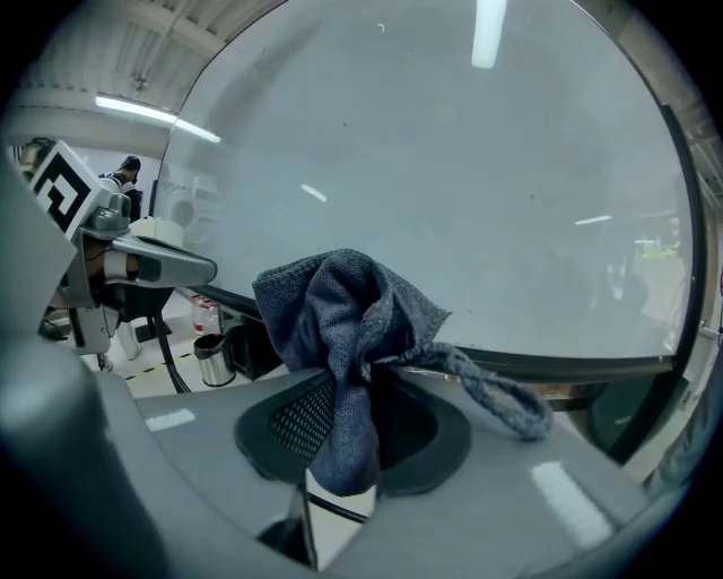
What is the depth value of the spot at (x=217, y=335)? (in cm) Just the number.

87.4

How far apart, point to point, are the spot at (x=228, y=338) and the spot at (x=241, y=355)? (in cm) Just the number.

12.9

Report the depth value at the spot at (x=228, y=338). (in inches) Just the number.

33.4

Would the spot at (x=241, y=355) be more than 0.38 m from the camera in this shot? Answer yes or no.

yes

